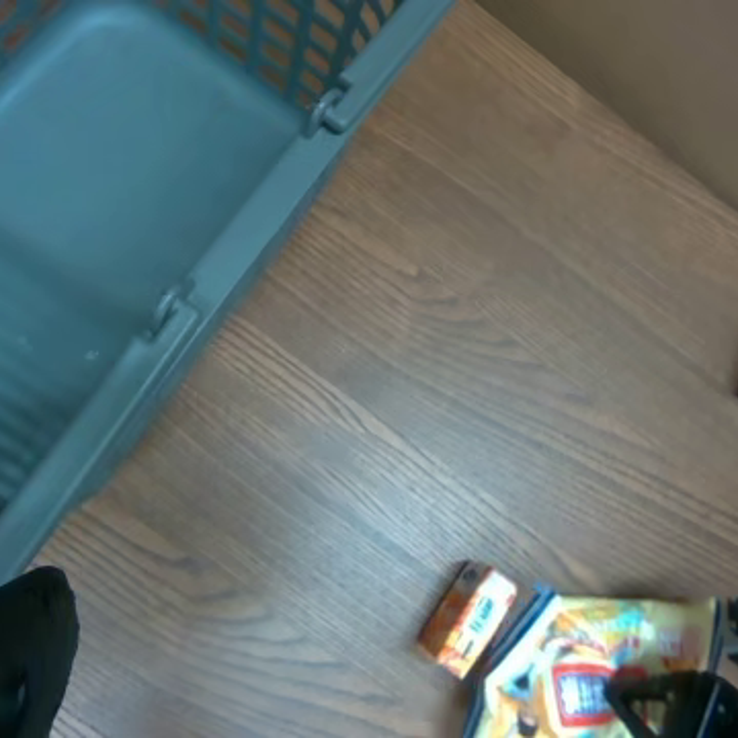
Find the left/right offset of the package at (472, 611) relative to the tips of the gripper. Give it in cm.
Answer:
right: 4.2 cm
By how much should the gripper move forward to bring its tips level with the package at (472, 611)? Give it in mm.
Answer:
282 mm
